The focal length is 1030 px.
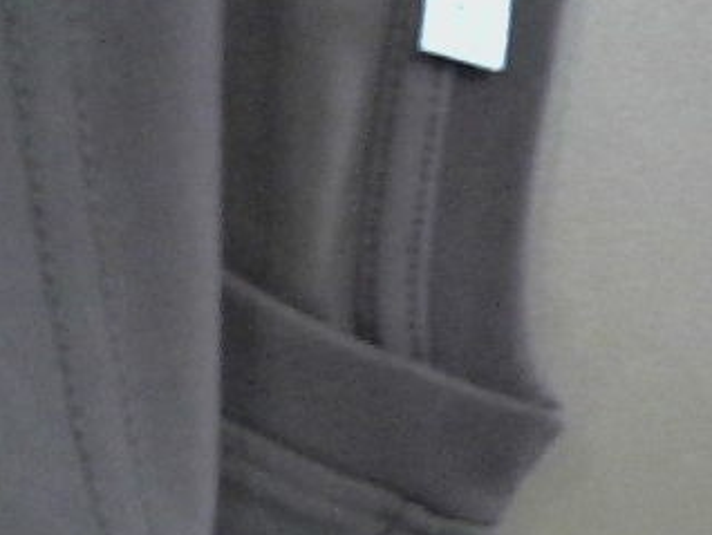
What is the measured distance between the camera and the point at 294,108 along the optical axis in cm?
13.5

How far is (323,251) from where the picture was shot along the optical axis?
0.138 metres

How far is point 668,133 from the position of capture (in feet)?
0.483

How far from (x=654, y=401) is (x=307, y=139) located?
65mm

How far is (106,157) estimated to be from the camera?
0.130 metres

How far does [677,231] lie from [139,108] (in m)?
0.077

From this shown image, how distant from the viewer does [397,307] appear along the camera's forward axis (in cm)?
13.9

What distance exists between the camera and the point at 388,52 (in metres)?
0.136

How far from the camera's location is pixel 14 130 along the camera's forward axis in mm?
128

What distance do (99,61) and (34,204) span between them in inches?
0.75

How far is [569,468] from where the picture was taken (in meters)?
0.150

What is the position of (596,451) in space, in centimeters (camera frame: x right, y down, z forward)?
(3.6, 2.7, 15.1)

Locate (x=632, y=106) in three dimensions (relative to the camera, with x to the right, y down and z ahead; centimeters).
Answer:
(3.9, -2.3, 14.6)

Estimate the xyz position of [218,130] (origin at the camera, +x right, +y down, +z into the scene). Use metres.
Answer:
(-0.017, -0.017, 0.134)

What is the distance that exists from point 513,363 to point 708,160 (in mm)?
42

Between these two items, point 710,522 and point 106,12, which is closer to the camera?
point 106,12

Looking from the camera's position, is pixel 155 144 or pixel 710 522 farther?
pixel 710 522

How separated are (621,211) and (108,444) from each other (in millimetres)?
77

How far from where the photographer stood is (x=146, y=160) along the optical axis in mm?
131

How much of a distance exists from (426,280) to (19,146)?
2.11 inches
